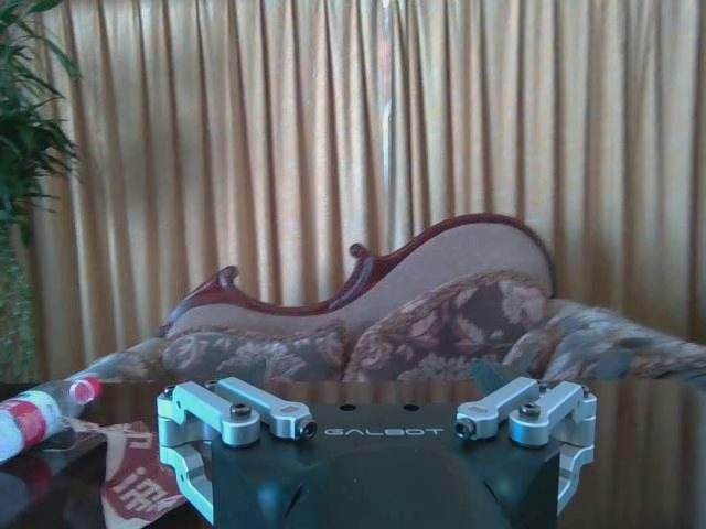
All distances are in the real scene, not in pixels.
Prompt: What distance separates the spot at pixel (560, 289) from the spot at pixel (607, 342)?
Response: 1.39 meters

Prompt: Depth check: which is nearer the camera, the spot at pixel (79, 300) or the spot at pixel (607, 342)?
Response: The spot at pixel (607, 342)

Prompt: How far is the spot at pixel (107, 99) from where the picture was taken?
Response: 2.38 meters

Prompt: How far is the spot at pixel (106, 282) to the spot at pixel (79, 300)?
Response: 0.19 meters

Prompt: Estimate how far from the lens the spot at pixel (117, 323) is.
Response: 2.48 meters

Prompt: How far from the camera would you say the spot at pixel (560, 289) is?
Response: 2.33 meters

